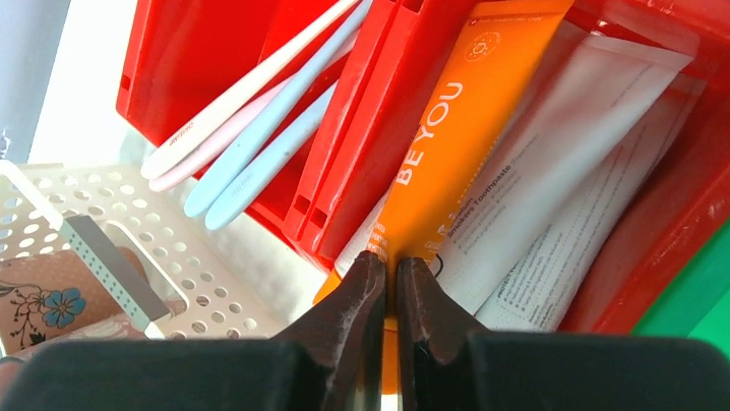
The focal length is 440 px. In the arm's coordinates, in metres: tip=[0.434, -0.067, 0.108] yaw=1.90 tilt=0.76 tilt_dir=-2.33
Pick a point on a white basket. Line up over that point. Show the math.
White basket: pixel (34, 193)
Where the gripper would land: (413, 246)
Error right in the image ~ -0.237 m
Error up in the image ~ 0.001 m
Image right, in the arm's axes = (cos(yaw), sin(yaw)) = (cos(1.90), sin(1.90)) = (-0.323, 0.946)
Image up, in the arm's axes = (-sin(yaw), cos(yaw)) = (-0.946, -0.323)
Move = error right * image right + error up * image up = -0.237 * (-0.323, 0.946) + 0.001 * (-0.946, -0.323) = (0.076, -0.225) m
Goal = tip + move = (0.434, -0.067) + (0.076, -0.225) = (0.510, -0.292) m
Distance to move = sqrt(0.076**2 + (-0.225)**2) = 0.237 m
Lined up to begin with (within 0.02 m)? 0.237 >= 0.02, so no
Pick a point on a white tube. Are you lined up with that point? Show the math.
White tube: pixel (617, 72)
Where the gripper would land: (413, 246)
Error right in the image ~ 0.064 m
Error up in the image ~ 0.065 m
Image right, in the arm's axes = (cos(yaw), sin(yaw)) = (cos(1.90), sin(1.90)) = (-0.323, 0.946)
Image up, in the arm's axes = (-sin(yaw), cos(yaw)) = (-0.946, -0.323)
Move = error right * image right + error up * image up = 0.064 * (-0.323, 0.946) + 0.065 * (-0.946, -0.323) = (-0.082, 0.040) m
Goal = tip + move = (0.434, -0.067) + (-0.082, 0.040) = (0.352, -0.027) m
Distance to move = sqrt((-0.082)**2 + 0.040**2) = 0.091 m
Lined up (within 0.02 m)? 0.091 >= 0.02, so no
